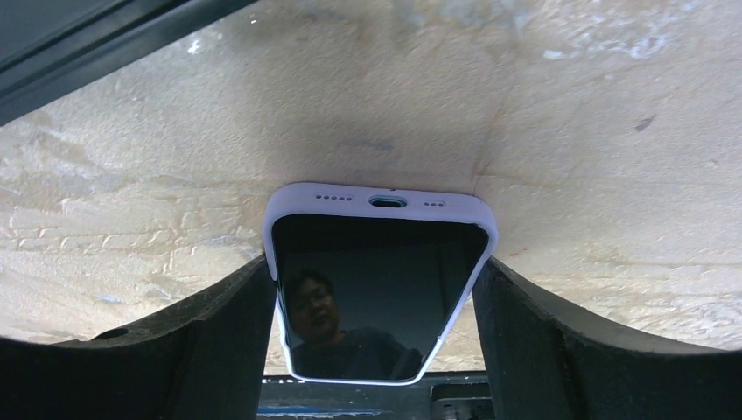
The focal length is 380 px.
### Quick one: lateral offset from the jaws to the phone case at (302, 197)? A rough figure will do.
The lateral shift required before the jaws line up with the phone case is 2cm to the left.

